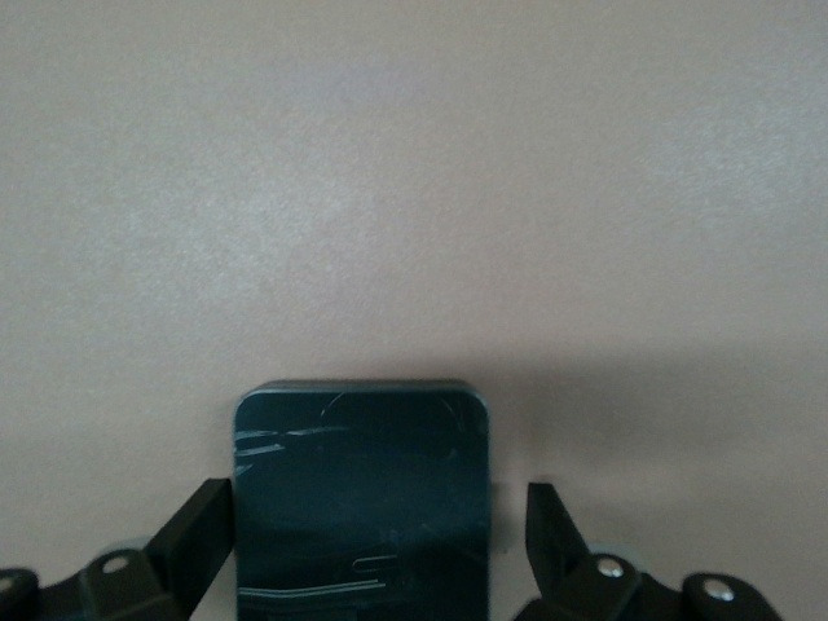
The phone is located 0.023 metres from the end effector's fingertips.
